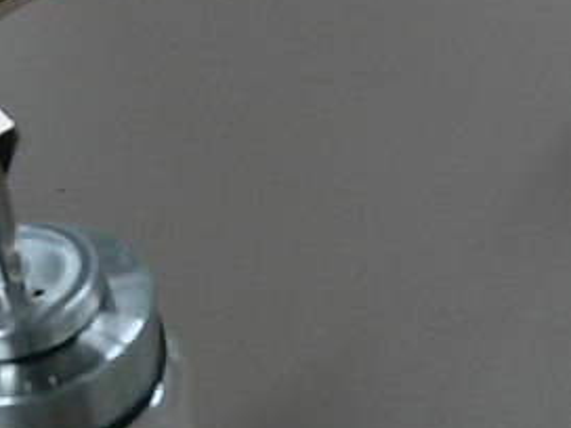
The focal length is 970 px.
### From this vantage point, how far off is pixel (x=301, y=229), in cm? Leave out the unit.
45

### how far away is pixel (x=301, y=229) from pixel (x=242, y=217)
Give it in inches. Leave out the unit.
1

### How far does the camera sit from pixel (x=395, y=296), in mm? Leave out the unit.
412

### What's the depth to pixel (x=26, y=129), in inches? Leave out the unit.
21

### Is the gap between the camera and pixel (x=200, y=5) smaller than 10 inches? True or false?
False

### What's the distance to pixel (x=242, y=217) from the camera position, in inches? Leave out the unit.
18

